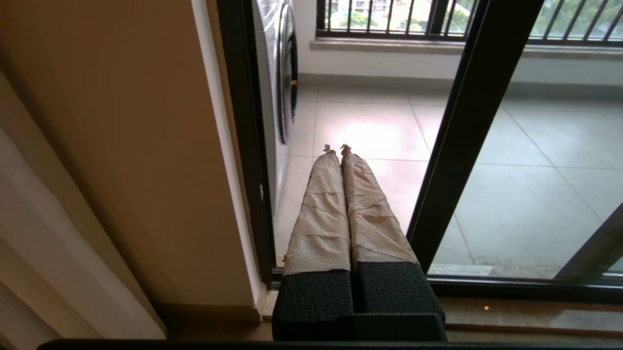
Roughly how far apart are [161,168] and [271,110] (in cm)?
39.2

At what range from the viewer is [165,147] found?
0.53 metres

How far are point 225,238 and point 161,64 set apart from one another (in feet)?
1.31

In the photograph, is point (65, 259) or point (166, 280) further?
point (166, 280)

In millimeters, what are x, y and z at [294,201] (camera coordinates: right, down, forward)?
(-67, 97, 1318)

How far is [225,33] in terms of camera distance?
47.7 centimetres

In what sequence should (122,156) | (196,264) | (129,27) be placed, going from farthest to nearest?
(196,264)
(122,156)
(129,27)

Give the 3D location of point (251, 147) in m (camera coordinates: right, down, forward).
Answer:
(-0.117, -0.063, 0.629)

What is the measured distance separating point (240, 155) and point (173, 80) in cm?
22.1

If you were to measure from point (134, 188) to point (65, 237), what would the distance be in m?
0.14

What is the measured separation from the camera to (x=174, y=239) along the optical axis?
71.4cm

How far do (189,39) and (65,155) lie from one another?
336 millimetres

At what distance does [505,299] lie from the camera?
1003 millimetres

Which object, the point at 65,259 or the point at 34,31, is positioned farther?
the point at 65,259

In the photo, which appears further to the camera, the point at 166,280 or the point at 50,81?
the point at 166,280

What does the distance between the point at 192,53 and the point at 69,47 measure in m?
0.16

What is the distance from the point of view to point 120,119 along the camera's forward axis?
49.6cm

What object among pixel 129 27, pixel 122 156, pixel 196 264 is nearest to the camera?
pixel 129 27

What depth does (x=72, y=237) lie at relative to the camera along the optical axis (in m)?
0.57

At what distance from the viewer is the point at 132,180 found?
588 mm

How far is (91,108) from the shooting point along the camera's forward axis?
1.585 ft

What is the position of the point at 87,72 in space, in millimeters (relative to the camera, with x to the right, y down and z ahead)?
(-313, -149, 443)

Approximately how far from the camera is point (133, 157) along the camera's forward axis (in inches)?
21.63
